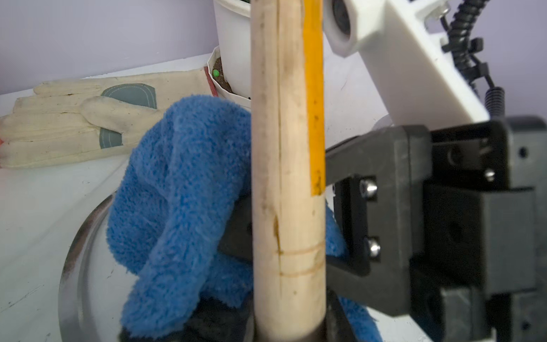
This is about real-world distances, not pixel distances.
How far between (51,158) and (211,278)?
294 mm

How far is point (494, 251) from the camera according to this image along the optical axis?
63mm

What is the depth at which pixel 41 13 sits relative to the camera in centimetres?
33.2

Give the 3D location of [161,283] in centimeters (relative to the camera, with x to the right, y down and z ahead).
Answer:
(-4.1, 3.9, 9.3)

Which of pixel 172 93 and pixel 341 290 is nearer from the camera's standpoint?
pixel 341 290

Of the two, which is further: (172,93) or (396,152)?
(172,93)

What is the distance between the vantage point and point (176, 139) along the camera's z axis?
101 mm

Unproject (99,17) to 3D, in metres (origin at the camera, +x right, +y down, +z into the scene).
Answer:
(-0.243, -0.204, 0.360)

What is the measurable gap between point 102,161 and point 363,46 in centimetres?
32.0

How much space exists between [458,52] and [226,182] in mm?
121

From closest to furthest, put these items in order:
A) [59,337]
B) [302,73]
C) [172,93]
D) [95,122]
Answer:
[302,73], [59,337], [95,122], [172,93]

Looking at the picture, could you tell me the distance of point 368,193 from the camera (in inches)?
3.46

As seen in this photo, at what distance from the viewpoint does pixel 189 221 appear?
97mm

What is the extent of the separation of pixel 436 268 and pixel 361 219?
0.030 metres

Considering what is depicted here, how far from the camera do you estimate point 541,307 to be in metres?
0.063

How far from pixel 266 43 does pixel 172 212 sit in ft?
0.228

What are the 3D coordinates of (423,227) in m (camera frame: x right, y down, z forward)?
(0.058, 0.020, 0.087)

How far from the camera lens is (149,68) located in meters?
0.405

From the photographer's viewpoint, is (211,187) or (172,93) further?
(172,93)

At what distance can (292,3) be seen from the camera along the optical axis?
6.1cm

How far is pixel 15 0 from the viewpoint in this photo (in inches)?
12.35

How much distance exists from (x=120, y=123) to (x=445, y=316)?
35.6 centimetres

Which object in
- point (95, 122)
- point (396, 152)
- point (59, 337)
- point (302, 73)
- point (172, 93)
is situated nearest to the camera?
point (302, 73)
